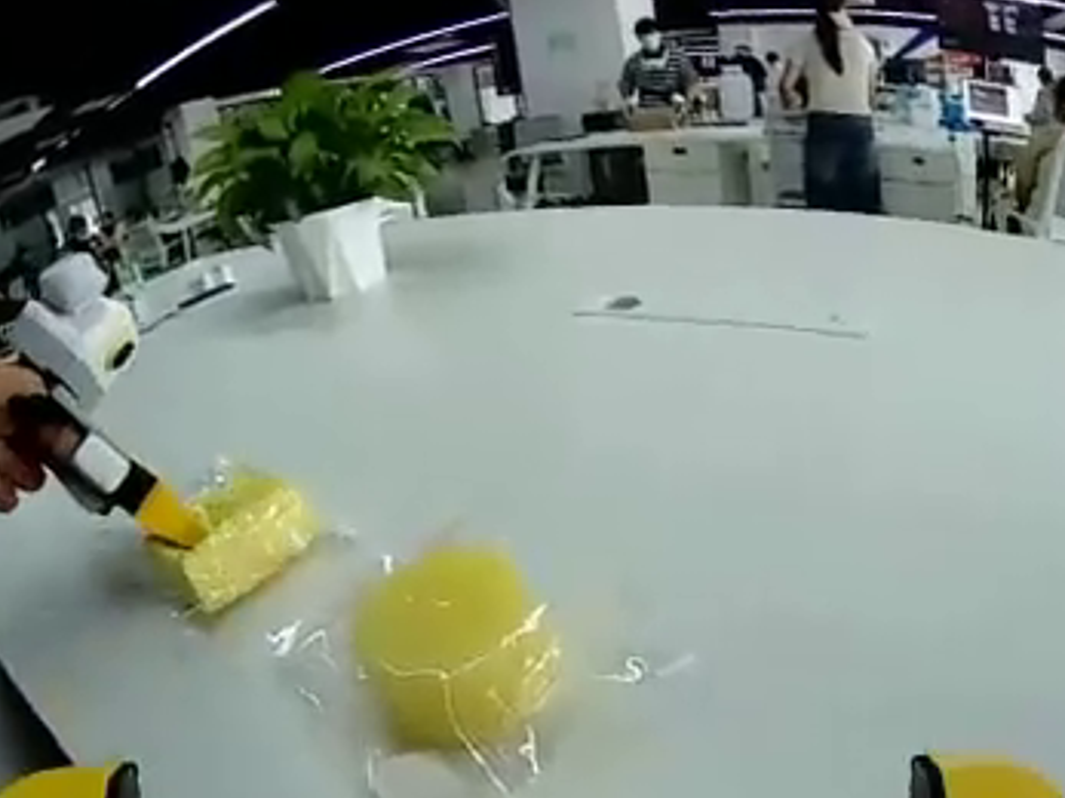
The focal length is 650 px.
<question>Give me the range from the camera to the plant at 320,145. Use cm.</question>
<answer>73.6 centimeters</answer>
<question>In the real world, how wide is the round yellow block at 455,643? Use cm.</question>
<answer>7.2 centimeters</answer>
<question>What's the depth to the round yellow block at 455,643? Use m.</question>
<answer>0.233 meters</answer>
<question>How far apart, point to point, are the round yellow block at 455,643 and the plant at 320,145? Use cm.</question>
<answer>75.5 centimeters</answer>
